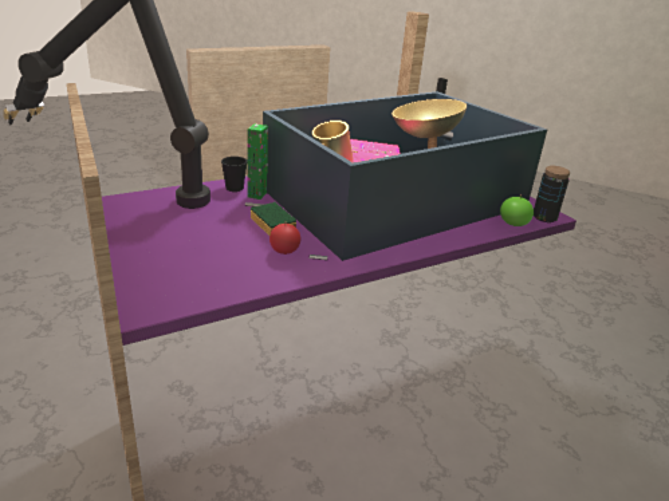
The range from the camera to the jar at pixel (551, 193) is 1.3 metres.
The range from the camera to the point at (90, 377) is 1.8 metres.
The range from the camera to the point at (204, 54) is 2.4 metres.
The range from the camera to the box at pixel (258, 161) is 1.2 metres.
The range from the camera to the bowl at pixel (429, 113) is 1.4 metres.
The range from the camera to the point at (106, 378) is 1.8 metres.
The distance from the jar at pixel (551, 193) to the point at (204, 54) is 1.9 metres.
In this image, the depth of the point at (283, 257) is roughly 1.1 metres.
